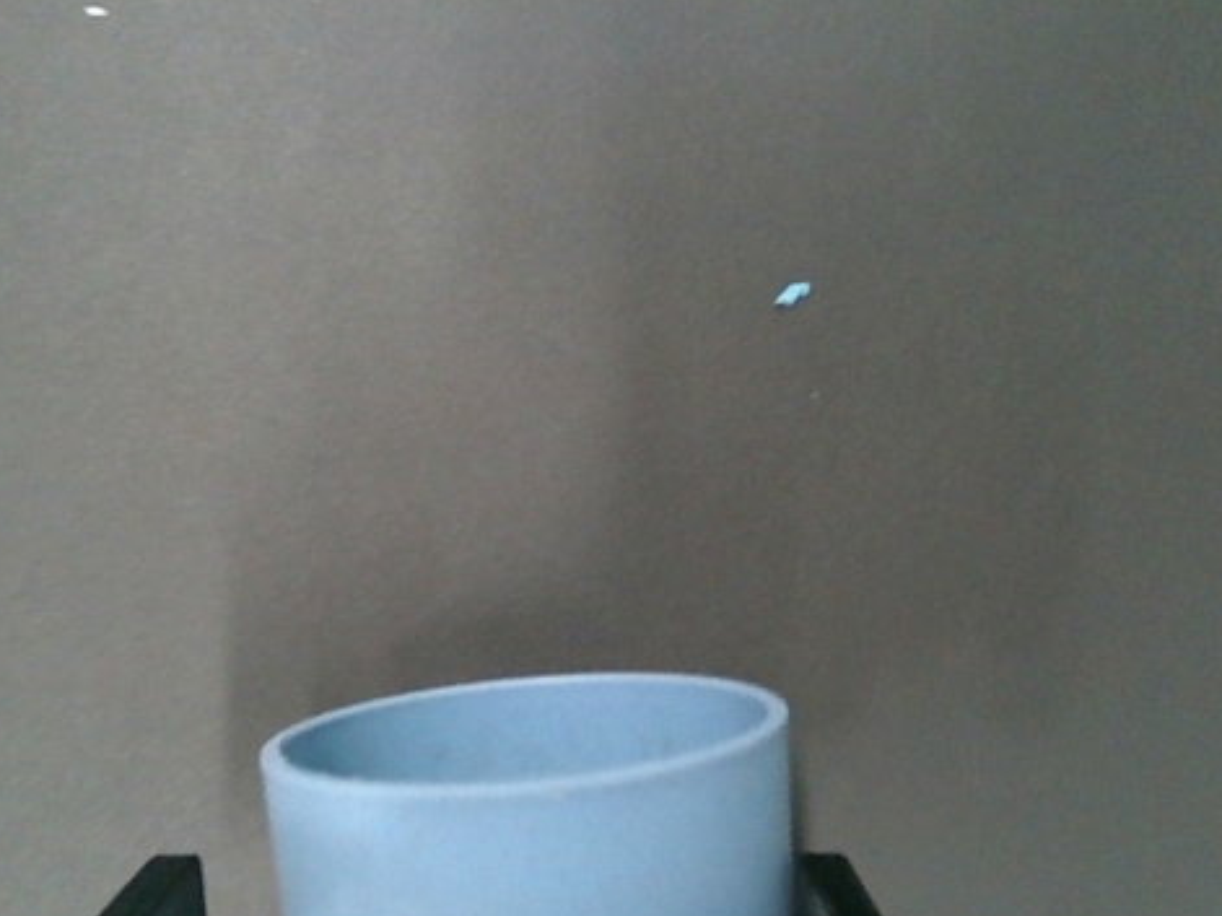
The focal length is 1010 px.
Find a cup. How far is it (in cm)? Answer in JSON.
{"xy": [535, 870], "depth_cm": 11.7}
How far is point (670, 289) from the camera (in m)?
0.202
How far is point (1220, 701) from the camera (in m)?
0.199
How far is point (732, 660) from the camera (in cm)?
19.5
